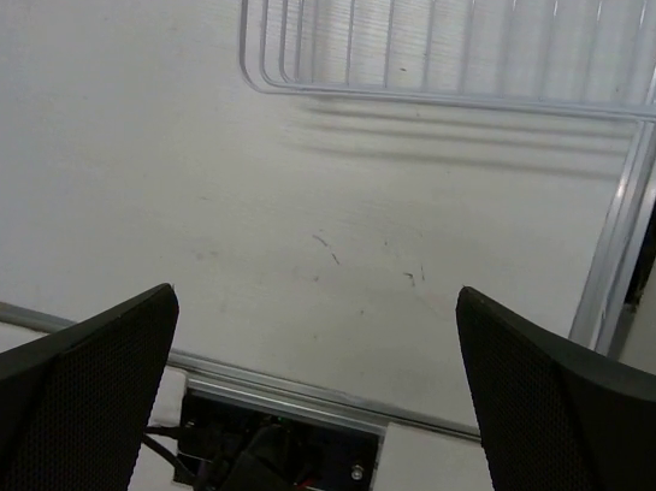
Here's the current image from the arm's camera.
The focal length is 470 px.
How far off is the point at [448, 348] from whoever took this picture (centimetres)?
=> Maybe 42.8 centimetres.
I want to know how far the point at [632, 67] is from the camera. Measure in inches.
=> Estimated at 14.1 inches.
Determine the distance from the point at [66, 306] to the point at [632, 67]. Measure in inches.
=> Around 22.0 inches, point to point.
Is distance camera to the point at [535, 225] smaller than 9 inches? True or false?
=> false
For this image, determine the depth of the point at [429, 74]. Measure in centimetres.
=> Roughly 38.6 centimetres from the viewpoint.
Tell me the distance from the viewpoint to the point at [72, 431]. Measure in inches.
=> Maybe 3.6 inches.
